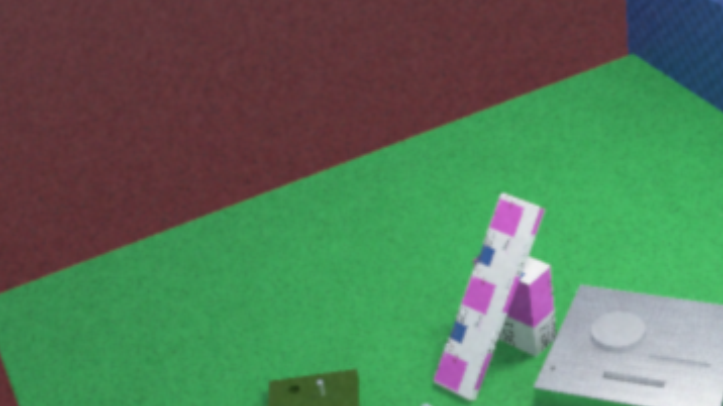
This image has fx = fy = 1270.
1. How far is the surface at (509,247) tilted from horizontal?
About 49°.
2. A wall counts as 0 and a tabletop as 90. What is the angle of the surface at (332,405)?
About 88°.
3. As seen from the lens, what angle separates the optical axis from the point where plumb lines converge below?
About 56°.
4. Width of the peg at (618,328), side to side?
About 5.0 cm.
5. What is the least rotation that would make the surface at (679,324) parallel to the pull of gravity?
About 90°.
